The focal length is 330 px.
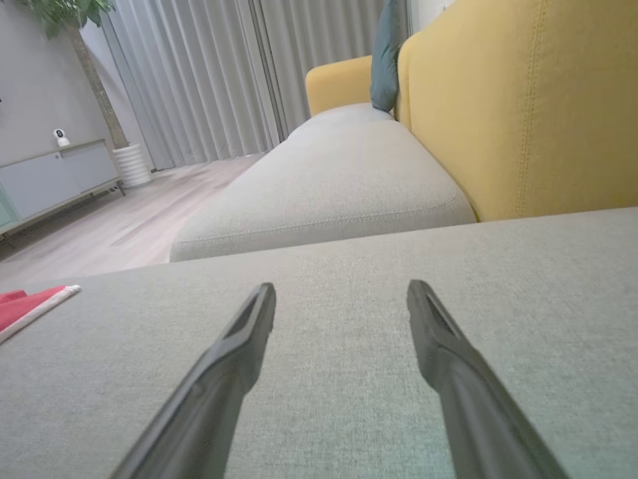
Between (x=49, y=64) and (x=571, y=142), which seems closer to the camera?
(x=571, y=142)

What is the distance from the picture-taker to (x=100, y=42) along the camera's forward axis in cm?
334.8

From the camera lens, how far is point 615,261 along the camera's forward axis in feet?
0.74

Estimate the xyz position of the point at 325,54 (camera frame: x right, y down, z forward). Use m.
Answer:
(0.073, -1.779, 3.290)

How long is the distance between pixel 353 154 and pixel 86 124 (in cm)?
326.3

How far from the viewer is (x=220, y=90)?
3.54 metres

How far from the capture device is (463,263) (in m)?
0.26

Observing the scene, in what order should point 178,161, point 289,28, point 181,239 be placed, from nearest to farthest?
point 181,239 → point 289,28 → point 178,161

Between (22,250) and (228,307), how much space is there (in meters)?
2.48

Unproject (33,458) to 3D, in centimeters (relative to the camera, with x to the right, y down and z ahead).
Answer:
(-15.7, 12.0, 17.1)

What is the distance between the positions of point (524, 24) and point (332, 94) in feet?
7.90

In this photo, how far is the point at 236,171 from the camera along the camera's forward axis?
118.60 inches

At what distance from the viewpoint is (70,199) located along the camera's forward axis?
2.42 metres

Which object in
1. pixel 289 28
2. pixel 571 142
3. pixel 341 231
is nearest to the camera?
pixel 571 142

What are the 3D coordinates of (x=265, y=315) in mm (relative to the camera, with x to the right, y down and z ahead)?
(-15, 22, 94)

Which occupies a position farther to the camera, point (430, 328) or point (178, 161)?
point (178, 161)

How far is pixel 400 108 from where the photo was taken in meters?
1.60

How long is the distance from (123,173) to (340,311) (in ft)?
11.33

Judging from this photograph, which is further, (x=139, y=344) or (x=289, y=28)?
(x=289, y=28)

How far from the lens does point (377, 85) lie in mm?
1705

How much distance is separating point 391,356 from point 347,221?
0.37 m

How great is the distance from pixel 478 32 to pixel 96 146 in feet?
10.04

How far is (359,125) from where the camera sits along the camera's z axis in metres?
1.37
